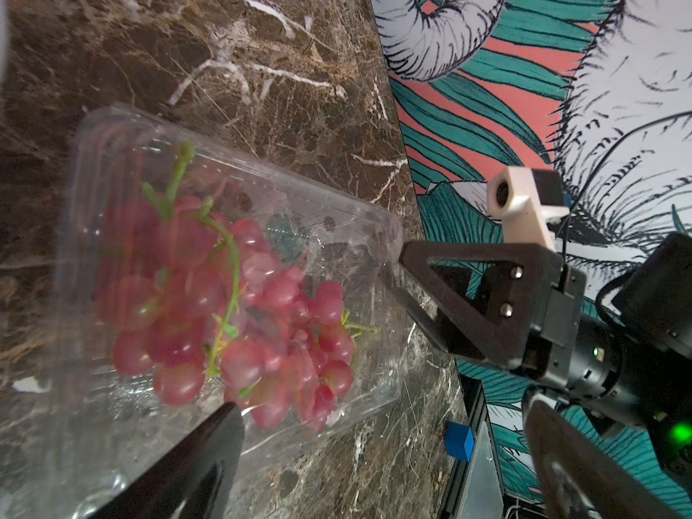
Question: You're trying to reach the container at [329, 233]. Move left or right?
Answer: left

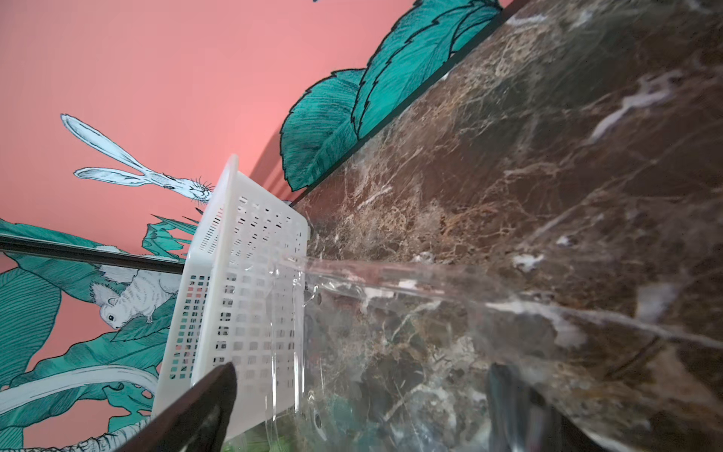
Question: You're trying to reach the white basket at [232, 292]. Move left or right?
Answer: left

